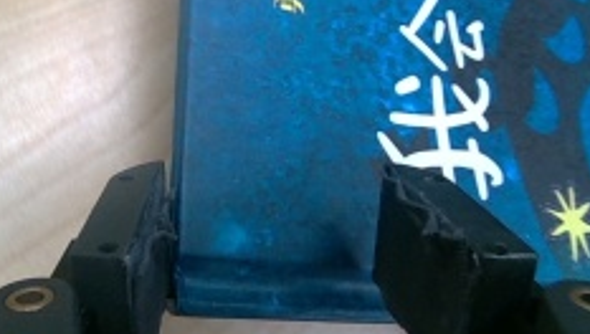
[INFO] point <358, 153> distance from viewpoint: 12 centimeters
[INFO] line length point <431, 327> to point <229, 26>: 7 centimeters
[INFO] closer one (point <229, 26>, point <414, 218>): point <414, 218>
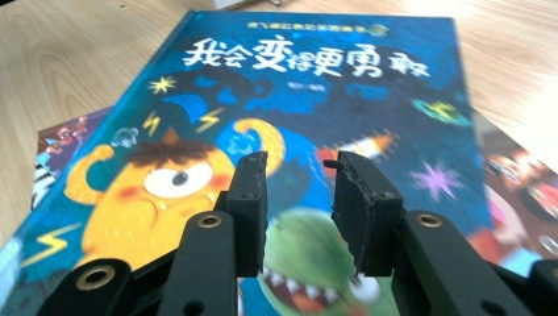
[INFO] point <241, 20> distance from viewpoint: 24 centimeters
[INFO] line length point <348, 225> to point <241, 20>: 21 centimeters
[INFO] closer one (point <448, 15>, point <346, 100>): point <346, 100>
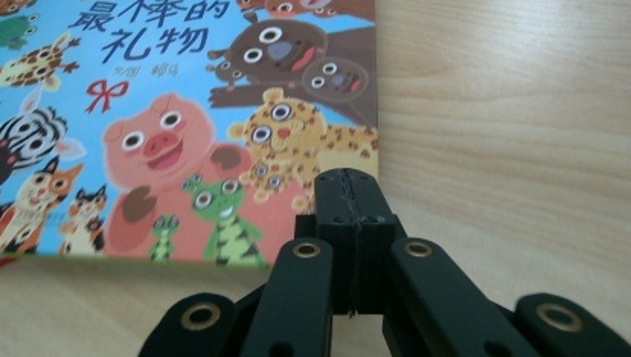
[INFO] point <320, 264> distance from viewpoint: 7 centimeters
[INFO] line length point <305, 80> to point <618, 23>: 16 centimeters
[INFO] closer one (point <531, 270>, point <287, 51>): point <531, 270>
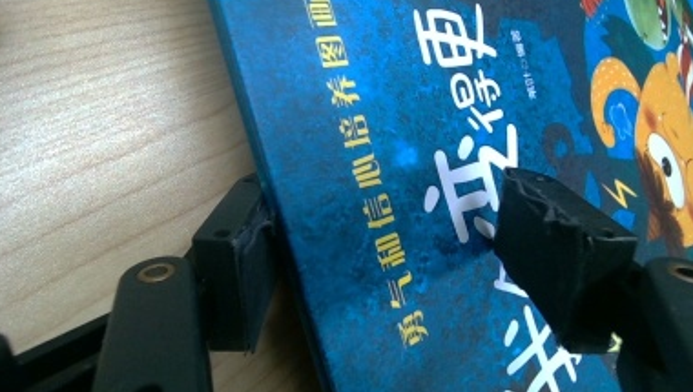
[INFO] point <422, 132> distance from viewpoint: 10 centimeters
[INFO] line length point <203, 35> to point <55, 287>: 7 centimeters
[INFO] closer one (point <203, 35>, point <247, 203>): point <247, 203>
